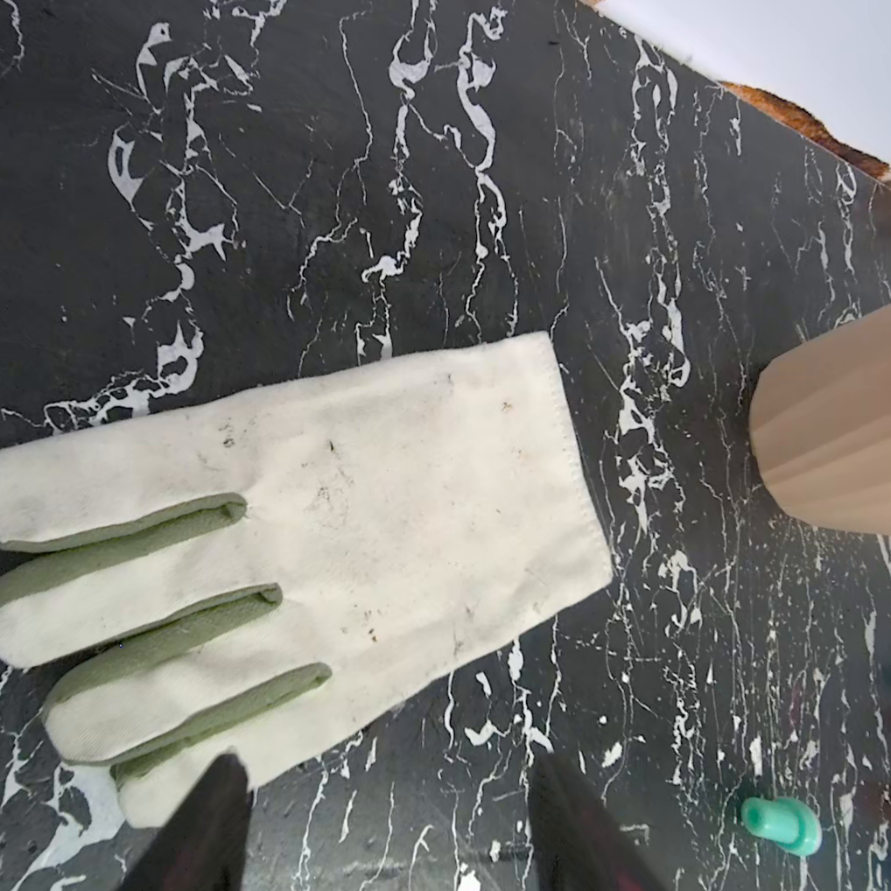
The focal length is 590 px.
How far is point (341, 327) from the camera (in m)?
0.264
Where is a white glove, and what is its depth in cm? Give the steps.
Position in the image: (302, 522)
Edges: (0, 658), (591, 499)
Apparent span = √((591 - 0)² + (658 - 499)²) = 612 px
True span ≈ 25.7 cm
Depth = focal length · true span / apparent span = 590 · 25.7 / 612 = 24.8 cm
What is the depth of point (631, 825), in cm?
29.8
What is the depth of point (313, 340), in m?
0.257
